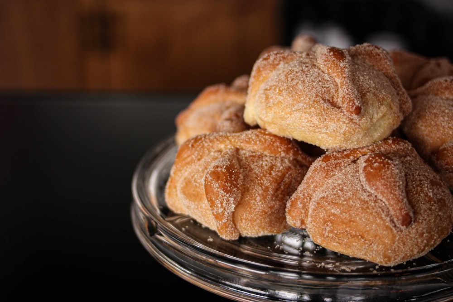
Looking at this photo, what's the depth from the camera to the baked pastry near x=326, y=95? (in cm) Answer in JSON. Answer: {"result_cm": 42.3}
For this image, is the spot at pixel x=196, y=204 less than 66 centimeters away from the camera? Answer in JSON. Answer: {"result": true}
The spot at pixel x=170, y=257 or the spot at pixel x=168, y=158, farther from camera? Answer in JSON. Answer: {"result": "spot at pixel x=168, y=158"}
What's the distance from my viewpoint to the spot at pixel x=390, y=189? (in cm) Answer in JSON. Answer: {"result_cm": 40.4}
